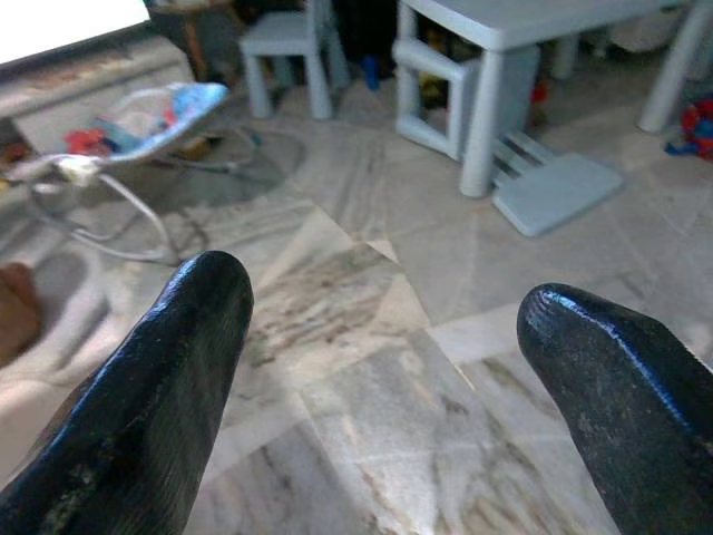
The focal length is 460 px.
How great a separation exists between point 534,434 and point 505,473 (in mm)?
94

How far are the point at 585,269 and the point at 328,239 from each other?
639 millimetres

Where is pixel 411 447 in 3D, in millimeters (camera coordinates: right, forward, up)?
(100, 847, -336)

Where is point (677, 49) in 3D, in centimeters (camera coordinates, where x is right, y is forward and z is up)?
(87.0, 122.8, 59.2)

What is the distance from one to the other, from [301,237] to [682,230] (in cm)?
96.6

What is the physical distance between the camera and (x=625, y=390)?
70 mm

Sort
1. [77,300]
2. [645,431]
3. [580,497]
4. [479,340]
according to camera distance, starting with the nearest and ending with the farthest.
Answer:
[645,431] → [580,497] → [479,340] → [77,300]

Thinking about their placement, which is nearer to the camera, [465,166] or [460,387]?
[460,387]

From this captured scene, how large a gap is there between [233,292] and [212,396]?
2.2 cm

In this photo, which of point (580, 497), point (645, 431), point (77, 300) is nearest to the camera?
point (645, 431)

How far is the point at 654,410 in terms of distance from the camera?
0.209ft

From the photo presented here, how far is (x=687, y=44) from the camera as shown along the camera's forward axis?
1.210 metres

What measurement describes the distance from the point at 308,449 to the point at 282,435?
2.35 inches

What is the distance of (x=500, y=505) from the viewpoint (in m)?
0.776

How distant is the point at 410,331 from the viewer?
1.006 metres

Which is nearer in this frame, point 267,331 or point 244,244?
point 267,331

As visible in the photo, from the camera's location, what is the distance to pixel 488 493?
78.8 cm

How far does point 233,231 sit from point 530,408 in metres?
0.876

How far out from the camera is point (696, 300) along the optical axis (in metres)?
0.983

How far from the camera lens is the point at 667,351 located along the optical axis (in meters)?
0.066

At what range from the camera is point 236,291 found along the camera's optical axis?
94 millimetres

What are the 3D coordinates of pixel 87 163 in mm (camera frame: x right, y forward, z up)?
(-630, 1057, 243)

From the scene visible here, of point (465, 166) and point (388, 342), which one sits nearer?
point (388, 342)
